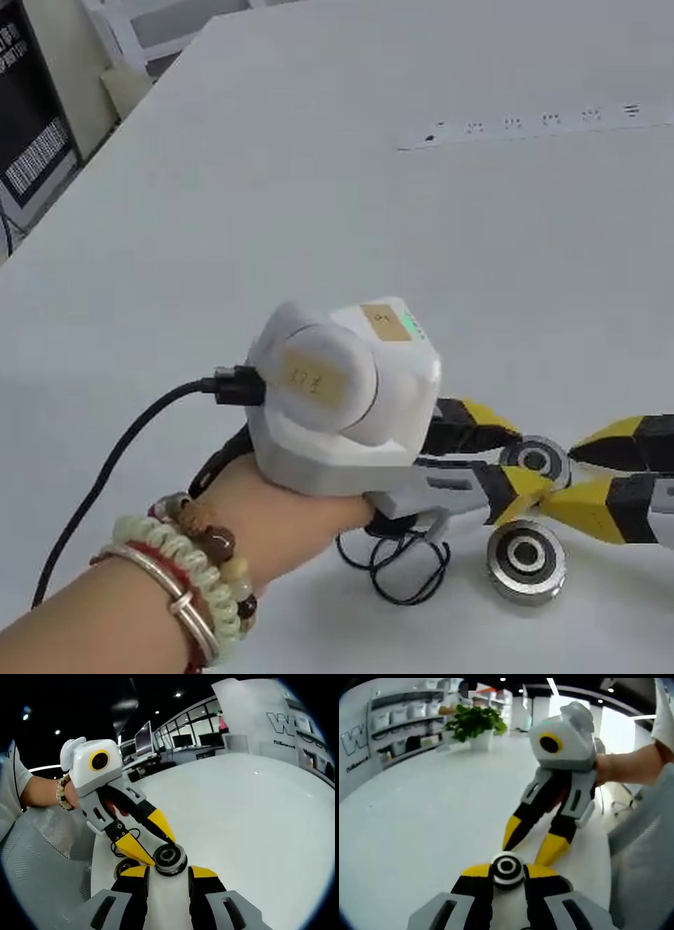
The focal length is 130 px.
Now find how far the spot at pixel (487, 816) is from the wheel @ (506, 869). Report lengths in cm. Roughly 11.7cm.
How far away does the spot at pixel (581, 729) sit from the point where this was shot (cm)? 10.3cm, roughly.
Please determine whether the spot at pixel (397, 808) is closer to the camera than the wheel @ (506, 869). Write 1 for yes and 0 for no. 0
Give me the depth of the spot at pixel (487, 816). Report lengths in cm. The spot at pixel (487, 816) sits about 22.2cm away.
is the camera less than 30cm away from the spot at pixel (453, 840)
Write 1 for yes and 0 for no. 1
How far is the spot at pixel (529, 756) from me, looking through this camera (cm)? About 58.8cm from the camera.
